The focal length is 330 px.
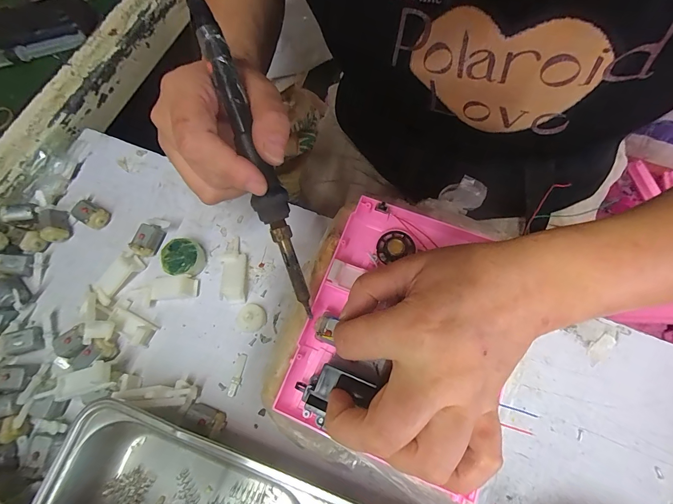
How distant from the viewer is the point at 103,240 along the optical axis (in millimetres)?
303

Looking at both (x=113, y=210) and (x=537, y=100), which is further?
(x=113, y=210)

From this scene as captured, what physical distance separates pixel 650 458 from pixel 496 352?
0.584ft

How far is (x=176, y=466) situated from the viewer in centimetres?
23.2

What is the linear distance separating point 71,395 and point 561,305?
329 millimetres

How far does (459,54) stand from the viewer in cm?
19.0

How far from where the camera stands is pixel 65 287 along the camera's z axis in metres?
0.291

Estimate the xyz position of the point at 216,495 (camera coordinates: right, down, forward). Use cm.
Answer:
(-8.2, 16.7, 22.5)

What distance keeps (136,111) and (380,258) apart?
379 millimetres

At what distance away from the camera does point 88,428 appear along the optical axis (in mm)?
212

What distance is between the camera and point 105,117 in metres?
0.380

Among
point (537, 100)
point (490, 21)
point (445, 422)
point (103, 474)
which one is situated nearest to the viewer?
point (445, 422)

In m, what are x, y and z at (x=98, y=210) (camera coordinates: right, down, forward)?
(-0.215, -0.037, 0.296)

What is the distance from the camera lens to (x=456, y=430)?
0.495 feet

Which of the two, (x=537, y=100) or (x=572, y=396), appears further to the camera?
(x=572, y=396)

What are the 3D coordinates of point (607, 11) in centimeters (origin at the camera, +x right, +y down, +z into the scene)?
(12.2, -10.8, 14.7)

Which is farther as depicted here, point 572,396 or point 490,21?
point 572,396

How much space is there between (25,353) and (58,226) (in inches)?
4.34

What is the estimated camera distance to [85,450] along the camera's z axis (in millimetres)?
212

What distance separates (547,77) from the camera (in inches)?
7.11

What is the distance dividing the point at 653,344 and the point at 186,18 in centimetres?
61.2

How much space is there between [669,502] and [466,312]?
217 mm

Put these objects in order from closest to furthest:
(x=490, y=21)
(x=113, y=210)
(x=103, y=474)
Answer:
(x=490, y=21) → (x=103, y=474) → (x=113, y=210)
